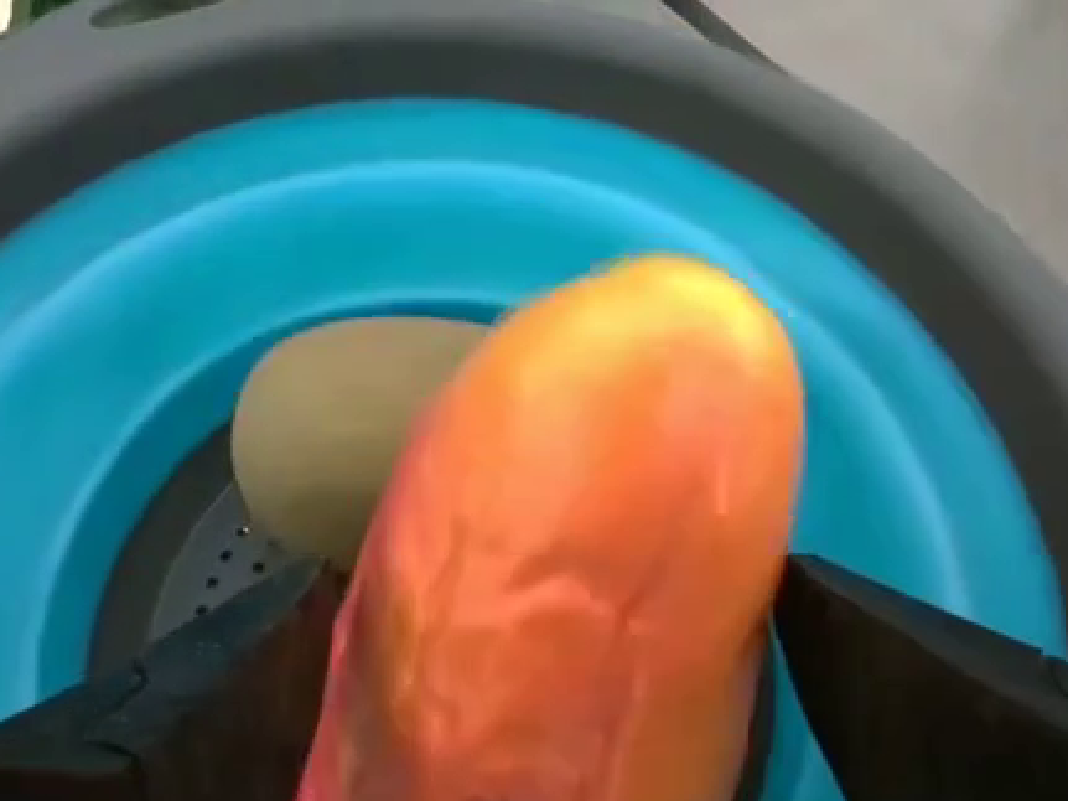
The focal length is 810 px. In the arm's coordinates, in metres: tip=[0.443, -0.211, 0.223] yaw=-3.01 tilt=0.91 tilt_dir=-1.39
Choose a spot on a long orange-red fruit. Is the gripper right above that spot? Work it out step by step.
Long orange-red fruit: pixel (529, 747)
Going straight down, the gripper lands at: (552, 590)
Offset right in the picture ≈ -0.004 m
Offset up in the picture ≈ -0.022 m
Picture right, in the arm's axes = (cos(yaw), sin(yaw)) = (cos(-3.01), sin(-3.01)) = (-0.991, -0.131)
Picture up, in the arm's axes = (-sin(yaw), cos(yaw)) = (0.131, -0.991)
Move = offset right × picture right + offset up × picture up = -0.004 × (-0.991, -0.131) + (-0.022) × (0.131, -0.991) = (0.001, 0.022) m
Goal = tip + move = (0.443, -0.211) + (0.001, 0.022) = (0.444, -0.189) m
Distance to move = √(0.001² + 0.022²) = 0.022 m
Lined up (within 0.02 m)? 0.022 ≥ 0.02, so no
